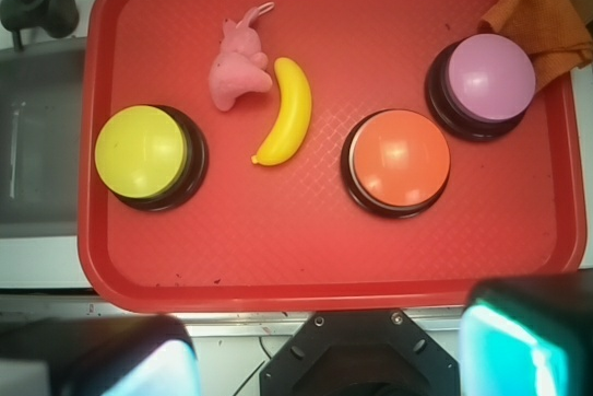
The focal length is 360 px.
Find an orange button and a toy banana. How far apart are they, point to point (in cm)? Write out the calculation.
Orange button: pixel (395, 159), depth: about 26.2 cm
Toy banana: pixel (285, 111), depth: about 28.0 cm
Gap in the image plane: about 9.2 cm
Depth gap = 28.0 - 26.2 = 1.8 cm
Total distance = sqrt(gap in the image plane^2 + depth gap^2) = sqrt(9.2^2 + 1.8^2) = 9.4 cm
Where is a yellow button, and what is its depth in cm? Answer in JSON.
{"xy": [149, 154], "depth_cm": 26.2}
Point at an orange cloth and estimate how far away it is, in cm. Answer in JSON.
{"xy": [541, 20], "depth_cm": 26.2}
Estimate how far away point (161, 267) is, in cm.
28.6
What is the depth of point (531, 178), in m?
0.30
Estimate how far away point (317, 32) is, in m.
0.31
